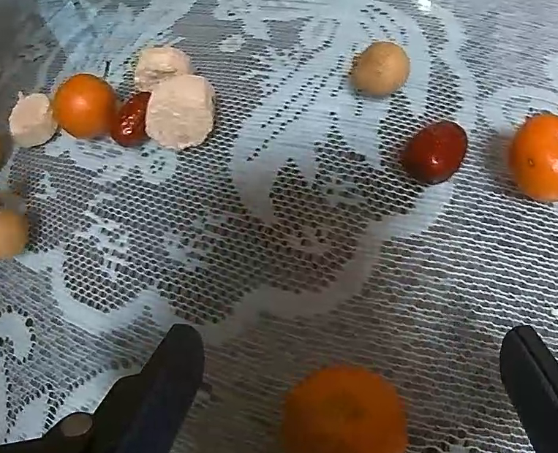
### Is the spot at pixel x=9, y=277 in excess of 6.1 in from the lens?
yes

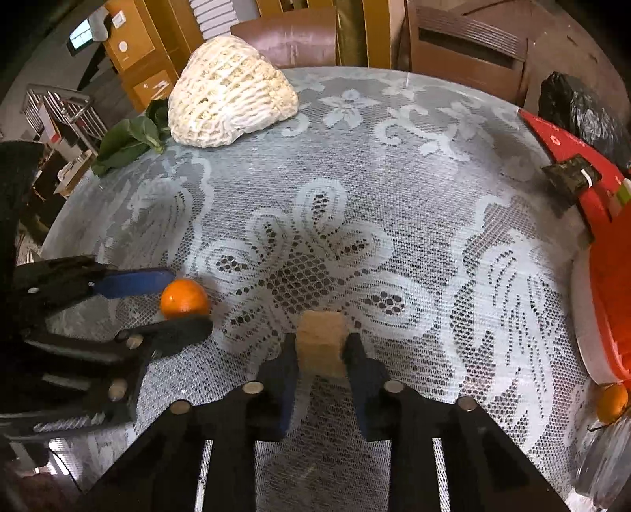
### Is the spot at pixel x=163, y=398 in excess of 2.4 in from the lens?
yes

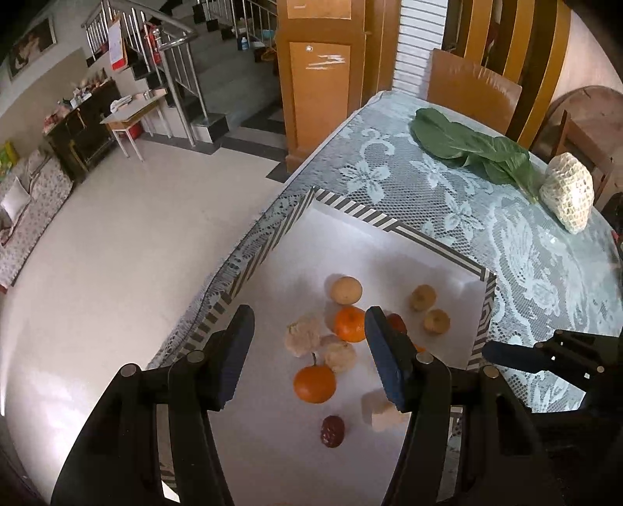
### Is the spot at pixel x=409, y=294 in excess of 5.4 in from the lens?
yes

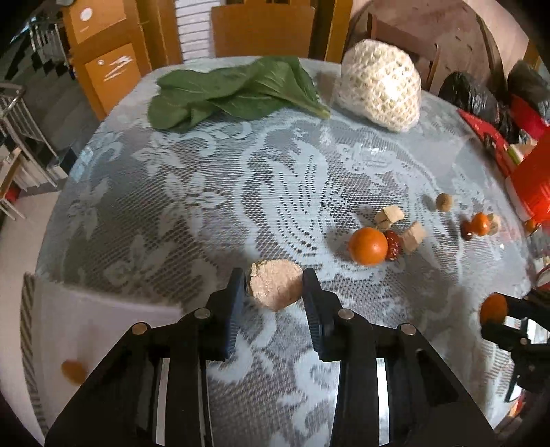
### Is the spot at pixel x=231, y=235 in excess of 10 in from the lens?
no

